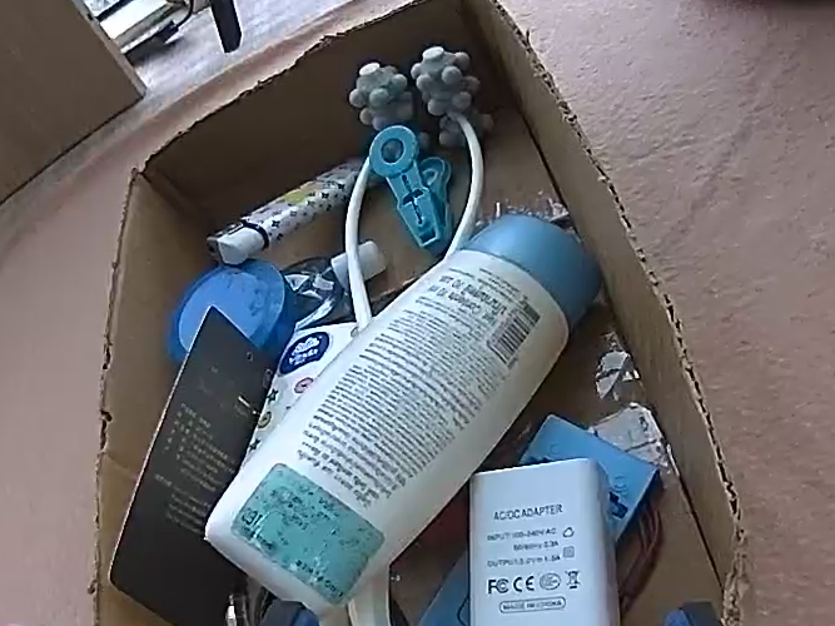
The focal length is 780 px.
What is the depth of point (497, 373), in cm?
20.3
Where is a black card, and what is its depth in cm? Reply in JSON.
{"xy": [160, 565], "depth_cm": 21.4}
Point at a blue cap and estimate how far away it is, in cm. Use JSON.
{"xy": [550, 253], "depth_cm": 23.2}
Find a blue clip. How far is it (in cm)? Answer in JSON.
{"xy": [418, 180], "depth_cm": 27.5}
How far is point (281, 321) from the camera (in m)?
0.26
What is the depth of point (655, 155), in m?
0.28
